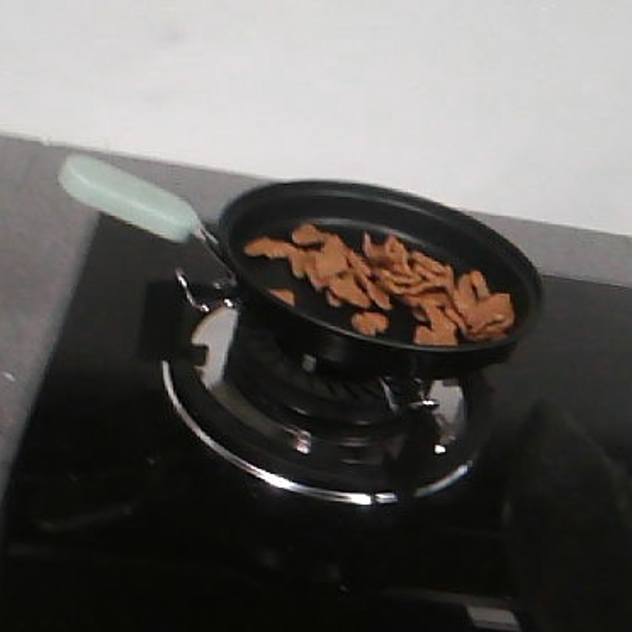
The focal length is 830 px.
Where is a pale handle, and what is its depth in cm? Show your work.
Pixel: (92, 180)
Opposite edges: (61, 168), (199, 230)
Size in pixels = √((199 - 61)² + (230 - 168)²) = 151 px
Physical size ≈ 6.6 cm
Distance = focal length × physical size / size in pixels = 830 × 6.6 / 151 = 36.3 cm
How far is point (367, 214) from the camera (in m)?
0.483
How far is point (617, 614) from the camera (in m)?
0.083
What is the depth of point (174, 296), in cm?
40.0
